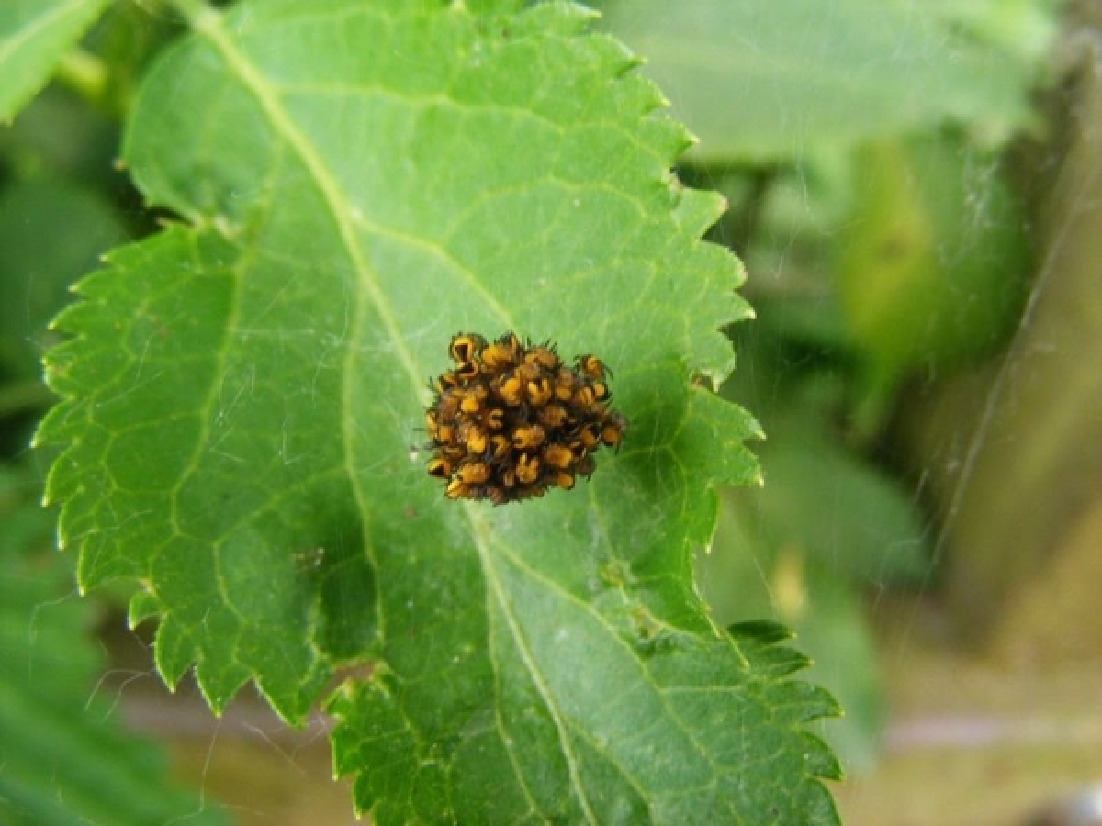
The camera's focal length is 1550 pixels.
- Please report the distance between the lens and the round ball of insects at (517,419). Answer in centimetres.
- 9.7 cm
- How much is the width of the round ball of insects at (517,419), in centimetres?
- 1.2 cm
